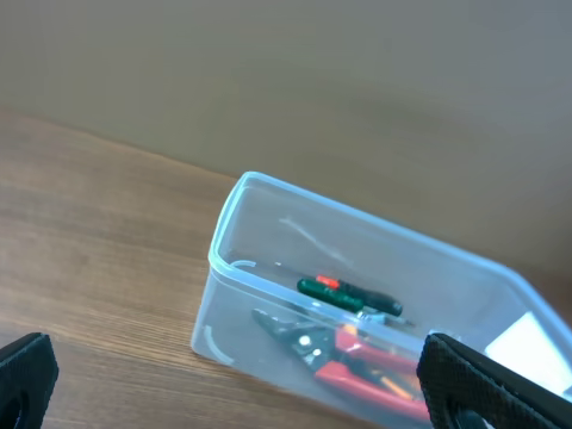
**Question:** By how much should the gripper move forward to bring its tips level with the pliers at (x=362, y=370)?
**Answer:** Approx. 5.5 inches.

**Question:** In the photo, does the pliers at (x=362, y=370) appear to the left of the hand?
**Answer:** No.

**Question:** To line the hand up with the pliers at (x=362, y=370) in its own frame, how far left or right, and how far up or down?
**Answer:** 3.7 inches right / 6.3 inches down.

